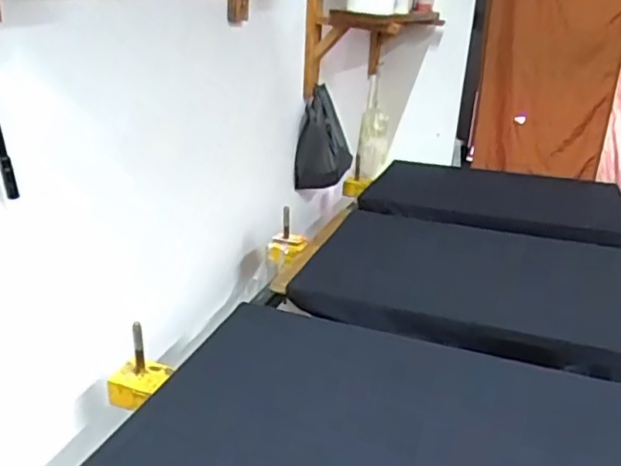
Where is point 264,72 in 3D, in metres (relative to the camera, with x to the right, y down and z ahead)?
(-0.094, -0.328, 1.224)

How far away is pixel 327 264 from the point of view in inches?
56.94

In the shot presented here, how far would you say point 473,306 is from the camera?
1507 mm

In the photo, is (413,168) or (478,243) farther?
(413,168)

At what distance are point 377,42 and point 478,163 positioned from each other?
0.65 metres

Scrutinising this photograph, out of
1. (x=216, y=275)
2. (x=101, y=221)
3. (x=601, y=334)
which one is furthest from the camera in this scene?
(x=601, y=334)

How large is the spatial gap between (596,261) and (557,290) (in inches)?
5.23

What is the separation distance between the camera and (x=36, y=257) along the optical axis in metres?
1.06

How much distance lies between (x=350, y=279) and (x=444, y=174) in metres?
0.39

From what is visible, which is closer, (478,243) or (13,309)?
(13,309)

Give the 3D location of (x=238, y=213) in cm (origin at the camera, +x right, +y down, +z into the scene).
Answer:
(-15.1, -4.1, 124.8)

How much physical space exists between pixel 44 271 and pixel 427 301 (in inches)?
35.83

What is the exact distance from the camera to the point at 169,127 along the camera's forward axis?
3.506ft

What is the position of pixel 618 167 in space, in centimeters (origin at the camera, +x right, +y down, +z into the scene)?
(92.5, -19.7, 180.2)

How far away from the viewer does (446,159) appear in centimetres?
221.4

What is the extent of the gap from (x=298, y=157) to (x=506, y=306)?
0.63 metres

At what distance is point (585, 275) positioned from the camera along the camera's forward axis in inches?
51.52

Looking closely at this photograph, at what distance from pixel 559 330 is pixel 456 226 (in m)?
0.41

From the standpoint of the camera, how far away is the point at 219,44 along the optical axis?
1.06 m

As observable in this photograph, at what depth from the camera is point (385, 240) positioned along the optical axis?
55.44 inches

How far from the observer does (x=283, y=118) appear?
4.427 feet

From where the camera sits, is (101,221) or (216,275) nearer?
(101,221)

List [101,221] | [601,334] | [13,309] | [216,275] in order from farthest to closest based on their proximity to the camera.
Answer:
[601,334] → [216,275] → [101,221] → [13,309]
